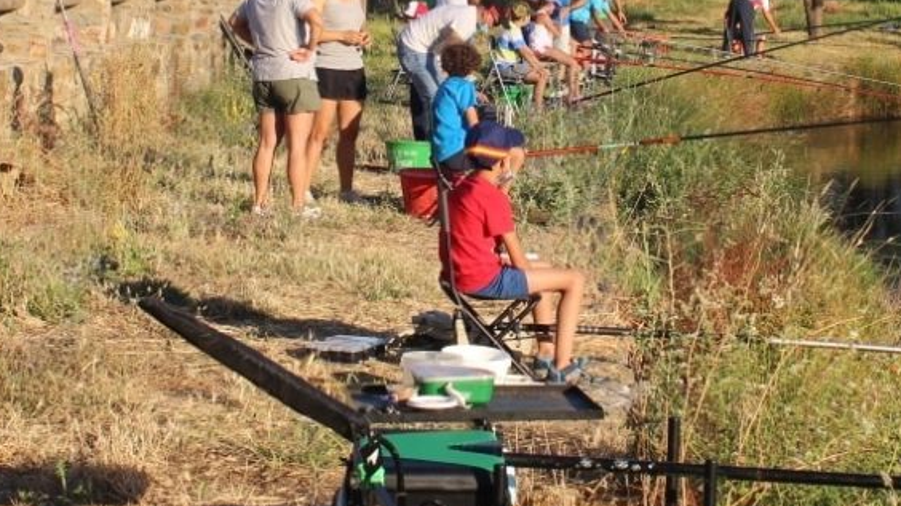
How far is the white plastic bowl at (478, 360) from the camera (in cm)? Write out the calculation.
Endpoints: (443, 347), (512, 372)
Actual size: about 18.5 cm
Size in pixels = sqrt((512 - 443)^2 + (372 - 347)^2) = 73 px
Focal length: about 2160 px
Depth = focal length * actual size / size in pixels = 2160 * 18.5 / 73 = 547.4 cm
